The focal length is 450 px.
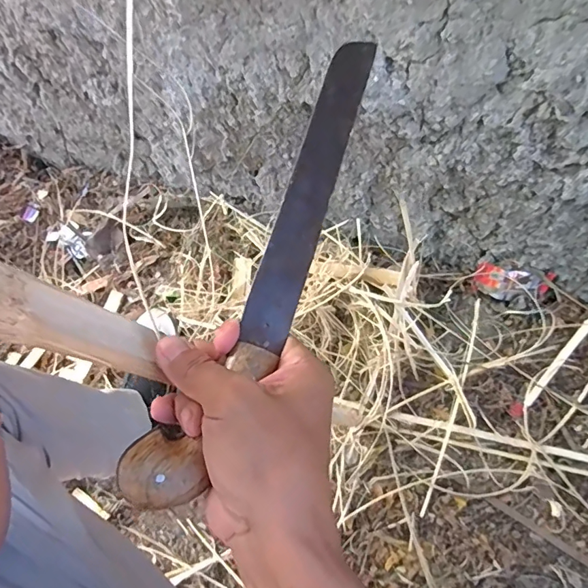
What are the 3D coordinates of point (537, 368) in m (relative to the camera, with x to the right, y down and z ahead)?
(0.401, 0.123, 0.740)

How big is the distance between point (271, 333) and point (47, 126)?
0.972 m

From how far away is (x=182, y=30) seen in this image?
0.651m

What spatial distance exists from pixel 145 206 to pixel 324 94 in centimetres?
71.6

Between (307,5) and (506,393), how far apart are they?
0.642 metres

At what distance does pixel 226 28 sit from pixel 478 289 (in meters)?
0.569

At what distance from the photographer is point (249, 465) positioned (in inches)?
7.64

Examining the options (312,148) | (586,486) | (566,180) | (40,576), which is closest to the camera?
(312,148)

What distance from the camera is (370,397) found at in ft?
2.437

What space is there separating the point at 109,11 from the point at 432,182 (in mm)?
552

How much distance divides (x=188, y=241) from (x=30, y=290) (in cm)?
65.4

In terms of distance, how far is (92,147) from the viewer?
964mm

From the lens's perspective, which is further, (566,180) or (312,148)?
(566,180)

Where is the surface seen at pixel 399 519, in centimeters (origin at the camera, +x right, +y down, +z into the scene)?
(16.1, 34.3, 68.4)

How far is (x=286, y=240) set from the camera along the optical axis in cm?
27.0

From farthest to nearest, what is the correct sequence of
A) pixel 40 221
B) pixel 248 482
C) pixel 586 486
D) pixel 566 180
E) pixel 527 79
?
pixel 40 221 → pixel 586 486 → pixel 566 180 → pixel 527 79 → pixel 248 482

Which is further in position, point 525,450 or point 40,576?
point 525,450

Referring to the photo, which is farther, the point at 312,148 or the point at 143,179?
the point at 143,179

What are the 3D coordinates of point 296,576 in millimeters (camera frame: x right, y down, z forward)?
(1, 117, 187)

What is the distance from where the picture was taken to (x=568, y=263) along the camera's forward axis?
0.720 metres

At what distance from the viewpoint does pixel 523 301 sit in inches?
30.10

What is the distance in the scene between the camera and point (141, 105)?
78.4 centimetres

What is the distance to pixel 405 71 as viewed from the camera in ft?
1.910
